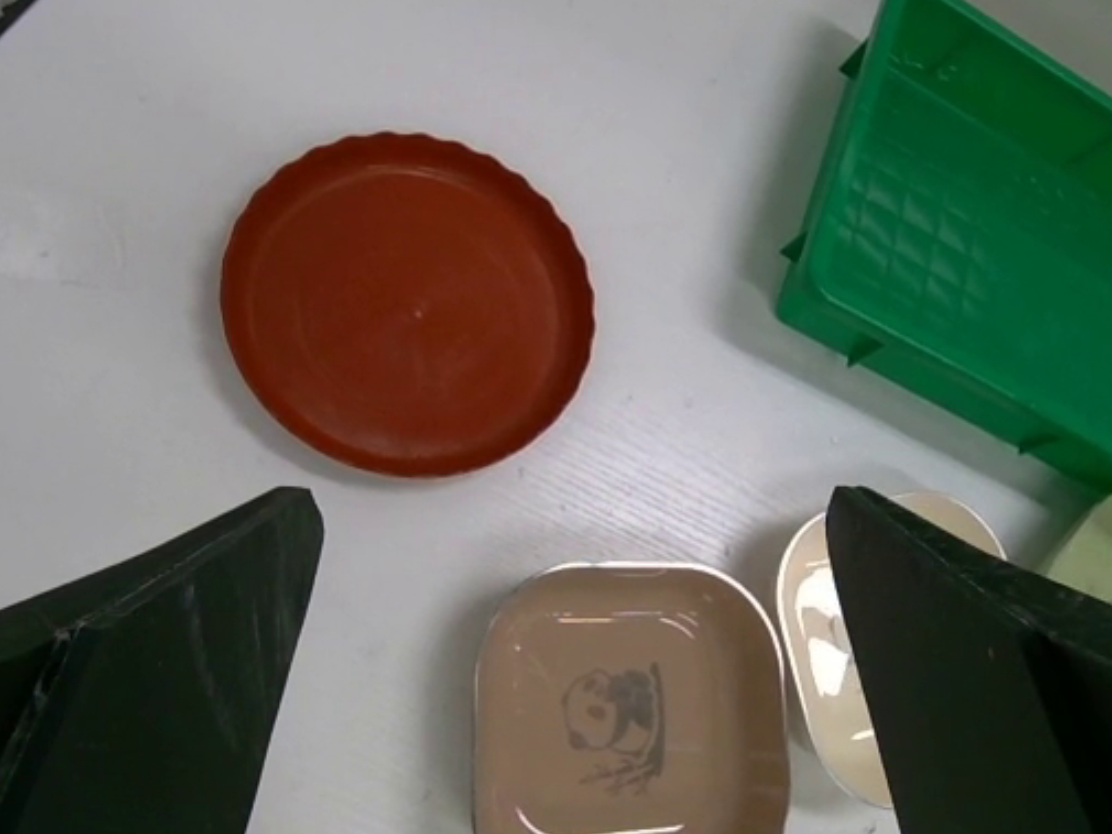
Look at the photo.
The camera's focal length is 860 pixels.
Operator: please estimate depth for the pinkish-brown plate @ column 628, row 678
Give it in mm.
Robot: 401 millimeters
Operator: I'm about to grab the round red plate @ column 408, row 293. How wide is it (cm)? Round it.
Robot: 17 centimeters
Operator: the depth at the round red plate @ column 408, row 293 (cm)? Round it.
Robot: 42 centimeters
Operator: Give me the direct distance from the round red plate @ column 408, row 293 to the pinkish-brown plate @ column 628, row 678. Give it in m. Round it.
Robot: 0.21 meters
